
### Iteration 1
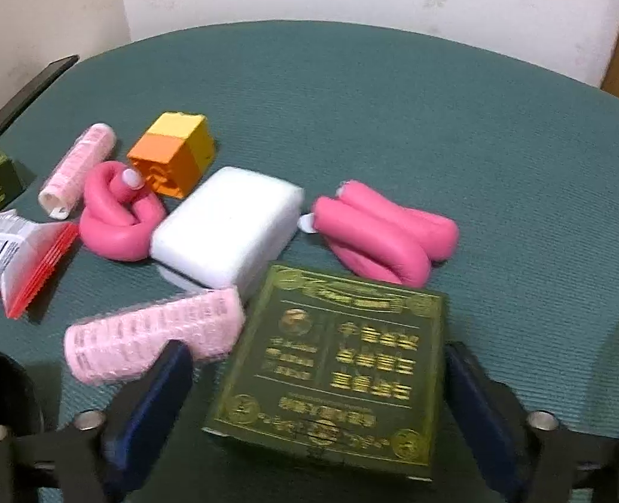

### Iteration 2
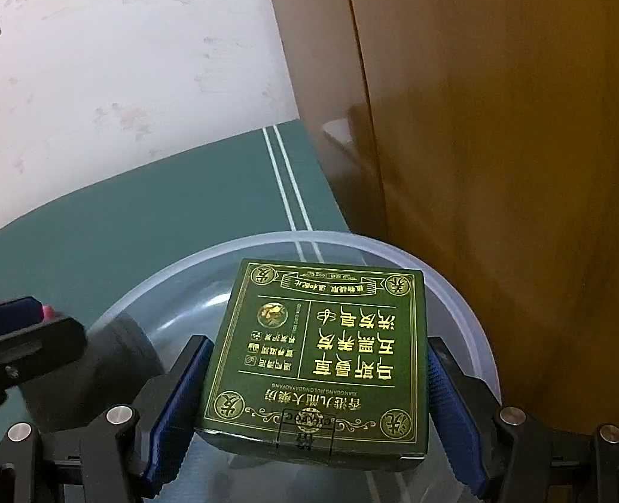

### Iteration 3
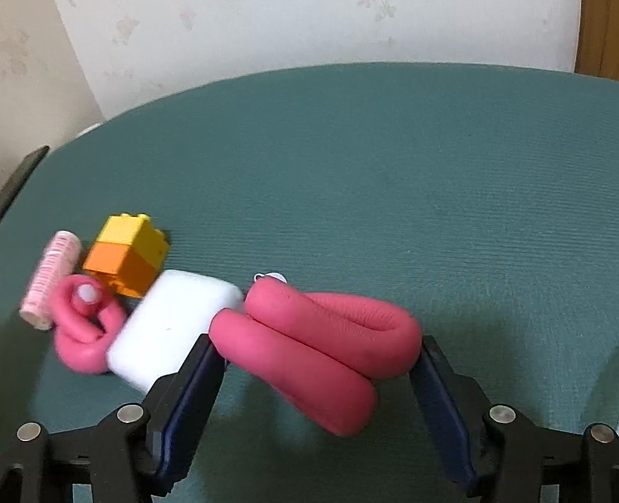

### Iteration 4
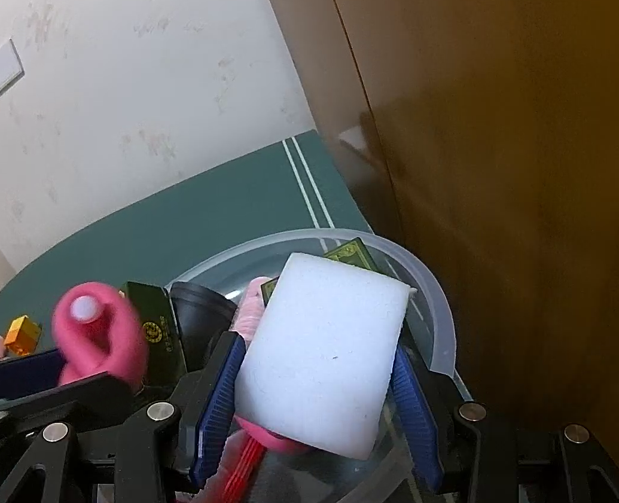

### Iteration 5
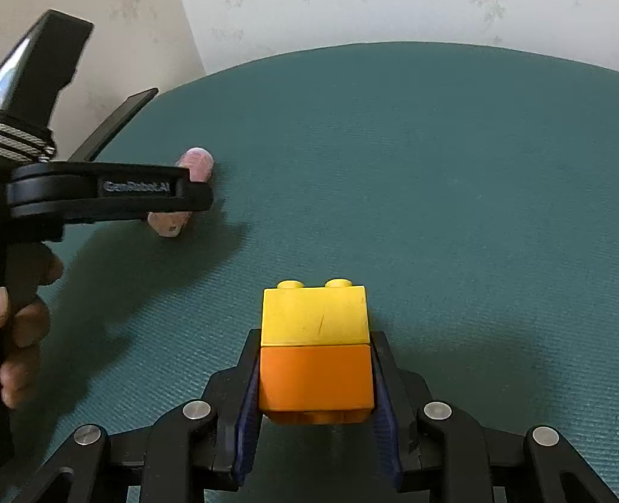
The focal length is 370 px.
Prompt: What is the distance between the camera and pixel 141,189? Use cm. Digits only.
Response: 14.8

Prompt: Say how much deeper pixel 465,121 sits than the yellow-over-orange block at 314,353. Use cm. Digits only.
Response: 11.9

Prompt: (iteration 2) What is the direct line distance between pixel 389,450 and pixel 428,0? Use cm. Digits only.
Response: 16.1

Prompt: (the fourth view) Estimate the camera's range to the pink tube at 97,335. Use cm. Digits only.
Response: 12.9

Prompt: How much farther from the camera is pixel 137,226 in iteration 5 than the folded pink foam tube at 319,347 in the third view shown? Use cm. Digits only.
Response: 14.9

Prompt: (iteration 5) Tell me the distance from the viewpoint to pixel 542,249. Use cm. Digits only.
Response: 15.7

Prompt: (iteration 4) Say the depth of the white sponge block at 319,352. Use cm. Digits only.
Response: 10.5

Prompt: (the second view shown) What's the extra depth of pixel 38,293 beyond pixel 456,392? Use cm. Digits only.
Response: 21.7

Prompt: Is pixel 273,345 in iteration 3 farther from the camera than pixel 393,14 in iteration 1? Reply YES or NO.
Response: NO

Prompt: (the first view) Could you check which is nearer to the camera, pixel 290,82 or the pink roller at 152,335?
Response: pink roller at 152,335

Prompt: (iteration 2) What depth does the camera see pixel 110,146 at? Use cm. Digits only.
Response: 60.2

